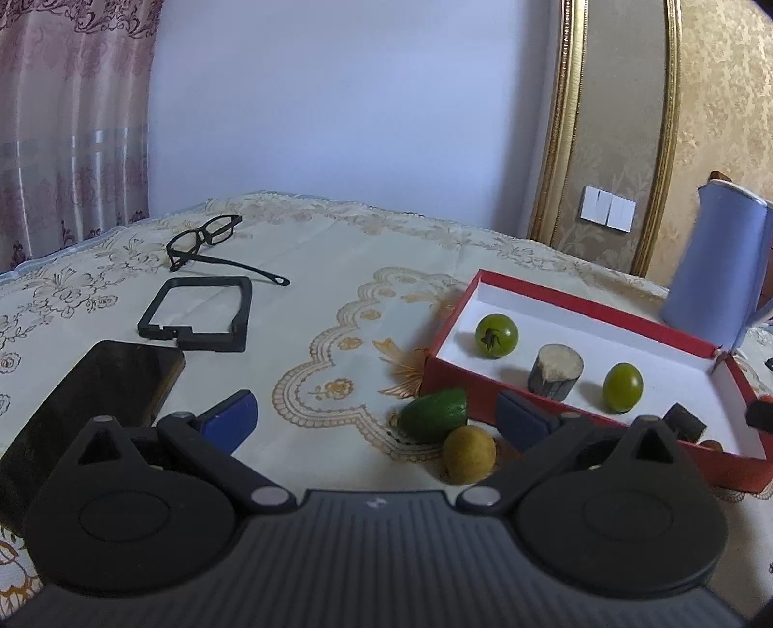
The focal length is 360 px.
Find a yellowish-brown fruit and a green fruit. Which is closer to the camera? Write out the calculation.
Yellowish-brown fruit: at (468, 448), depth ~ 16.3 cm
Green fruit: at (497, 332), depth ~ 26.2 cm
Compare the depths: 16.3 < 26.2
Closer to the camera: yellowish-brown fruit
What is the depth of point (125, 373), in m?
0.187
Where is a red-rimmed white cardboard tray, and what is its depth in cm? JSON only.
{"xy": [682, 369], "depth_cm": 27.9}
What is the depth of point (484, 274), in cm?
36.3
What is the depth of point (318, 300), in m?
0.330
